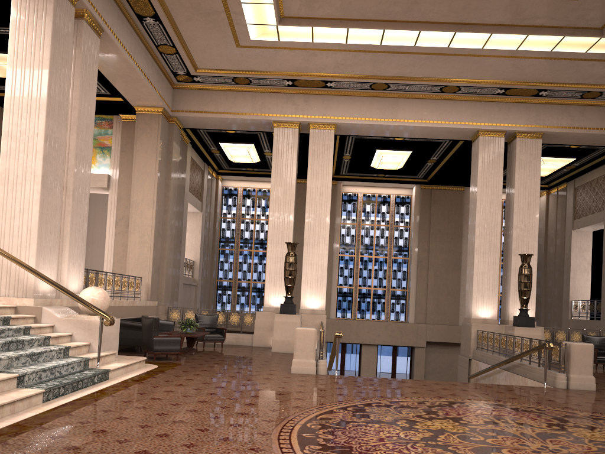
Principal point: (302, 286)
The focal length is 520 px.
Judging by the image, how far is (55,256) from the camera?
8.90 m

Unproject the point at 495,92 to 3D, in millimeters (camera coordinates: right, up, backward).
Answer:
(5228, 5262, -14107)

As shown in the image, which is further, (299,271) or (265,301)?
(299,271)

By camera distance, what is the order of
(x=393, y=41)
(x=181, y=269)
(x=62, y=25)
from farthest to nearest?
(x=181, y=269), (x=393, y=41), (x=62, y=25)

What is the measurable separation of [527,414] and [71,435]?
527 cm

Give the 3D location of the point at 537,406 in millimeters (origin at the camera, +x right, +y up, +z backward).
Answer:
(3255, -1657, -7214)

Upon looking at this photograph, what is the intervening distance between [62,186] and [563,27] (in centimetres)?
1068

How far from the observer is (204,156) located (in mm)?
18903

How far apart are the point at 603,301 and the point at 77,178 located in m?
15.8

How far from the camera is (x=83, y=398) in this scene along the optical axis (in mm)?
6048

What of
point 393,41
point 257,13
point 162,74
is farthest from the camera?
point 162,74

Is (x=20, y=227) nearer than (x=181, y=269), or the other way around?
(x=20, y=227)

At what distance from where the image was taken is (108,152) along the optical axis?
14.9 meters

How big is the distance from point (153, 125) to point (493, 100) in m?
9.36

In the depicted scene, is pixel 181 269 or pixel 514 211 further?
pixel 181 269

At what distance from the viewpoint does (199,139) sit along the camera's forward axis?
17263 millimetres

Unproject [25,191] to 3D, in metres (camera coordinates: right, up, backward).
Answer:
(-4.44, 1.52, -8.33)

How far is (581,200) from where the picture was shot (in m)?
18.7

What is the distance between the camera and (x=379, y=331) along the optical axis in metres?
20.8

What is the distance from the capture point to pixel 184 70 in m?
13.7

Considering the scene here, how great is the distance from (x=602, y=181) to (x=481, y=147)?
5.72 m

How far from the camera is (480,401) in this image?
24.3ft

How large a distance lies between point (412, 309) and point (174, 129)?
458 inches
